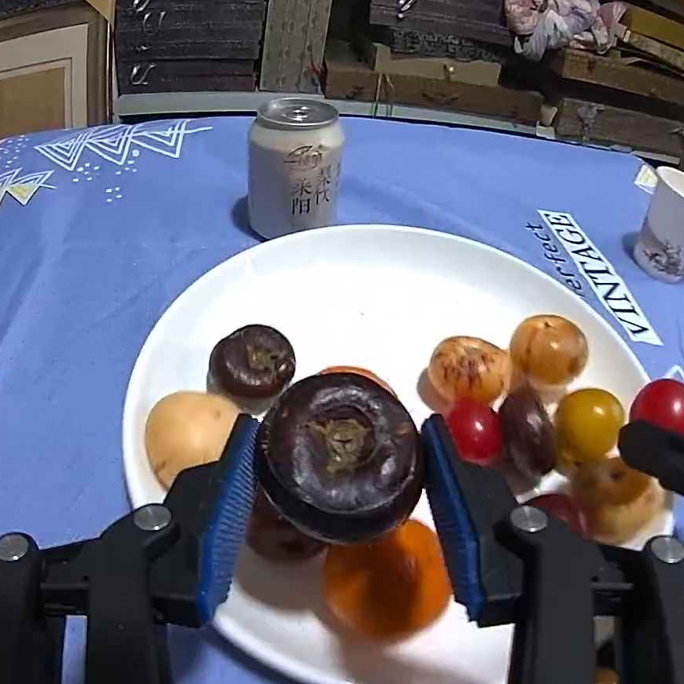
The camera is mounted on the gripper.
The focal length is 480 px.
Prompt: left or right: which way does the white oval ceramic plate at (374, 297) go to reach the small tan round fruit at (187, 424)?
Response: left

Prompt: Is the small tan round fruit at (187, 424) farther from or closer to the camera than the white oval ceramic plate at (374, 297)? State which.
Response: closer

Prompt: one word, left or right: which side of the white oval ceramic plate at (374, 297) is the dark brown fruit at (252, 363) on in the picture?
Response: left

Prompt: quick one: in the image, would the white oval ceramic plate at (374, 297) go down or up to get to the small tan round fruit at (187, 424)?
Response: down

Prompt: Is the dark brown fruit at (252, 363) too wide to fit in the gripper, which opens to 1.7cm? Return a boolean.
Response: true

